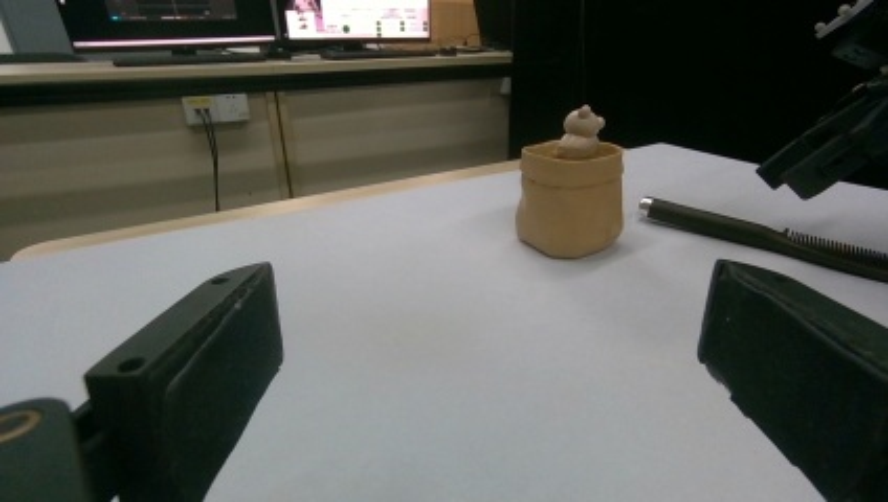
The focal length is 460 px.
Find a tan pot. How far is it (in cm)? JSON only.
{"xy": [568, 216], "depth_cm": 33.1}
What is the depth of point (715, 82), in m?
1.06
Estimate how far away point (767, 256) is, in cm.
35.1
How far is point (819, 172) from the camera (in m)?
0.32
